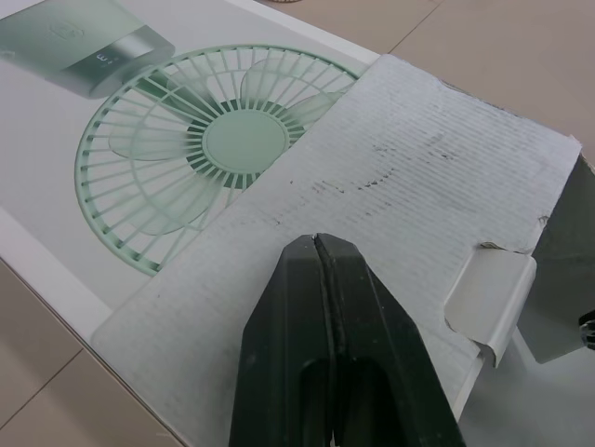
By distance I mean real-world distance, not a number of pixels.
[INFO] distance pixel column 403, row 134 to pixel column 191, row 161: 0.073 metres
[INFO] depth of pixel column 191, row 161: 0.121 metres
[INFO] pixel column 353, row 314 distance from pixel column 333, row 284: 0.010 metres
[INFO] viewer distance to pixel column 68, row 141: 0.123 metres
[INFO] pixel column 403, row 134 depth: 0.129 metres
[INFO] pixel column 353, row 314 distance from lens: 0.066 metres
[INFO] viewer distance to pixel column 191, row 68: 0.146 metres
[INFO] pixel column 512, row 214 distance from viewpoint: 0.112 metres
